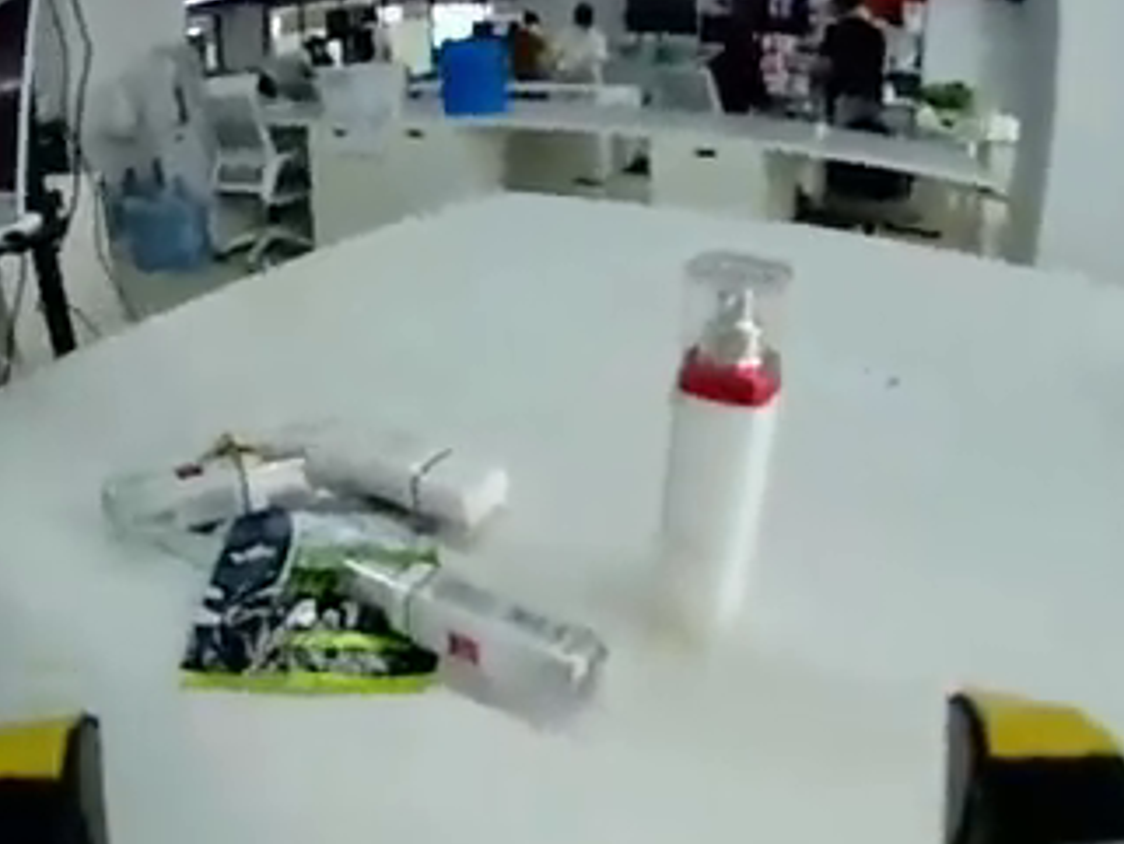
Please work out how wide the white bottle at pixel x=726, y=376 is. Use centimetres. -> Just about 4.1 cm.
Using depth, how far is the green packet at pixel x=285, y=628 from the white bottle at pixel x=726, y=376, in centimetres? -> My estimate is 21.9 cm.
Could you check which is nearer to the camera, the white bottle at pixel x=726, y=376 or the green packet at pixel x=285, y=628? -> It's the white bottle.
